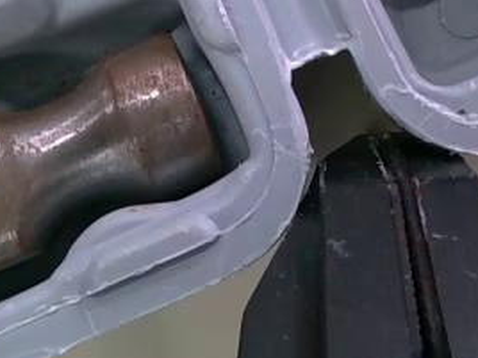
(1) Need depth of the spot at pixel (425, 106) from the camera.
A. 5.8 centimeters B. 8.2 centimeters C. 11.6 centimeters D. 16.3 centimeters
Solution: B.
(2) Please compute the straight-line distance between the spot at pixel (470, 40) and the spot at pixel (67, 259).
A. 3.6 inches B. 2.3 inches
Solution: B.
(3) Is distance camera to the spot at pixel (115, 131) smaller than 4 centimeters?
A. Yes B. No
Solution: B.
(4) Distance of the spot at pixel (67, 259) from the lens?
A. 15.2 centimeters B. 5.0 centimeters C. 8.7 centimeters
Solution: C.
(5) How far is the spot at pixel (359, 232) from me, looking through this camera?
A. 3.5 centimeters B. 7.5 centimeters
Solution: B.
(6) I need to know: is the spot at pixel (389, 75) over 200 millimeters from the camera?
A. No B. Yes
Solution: A.
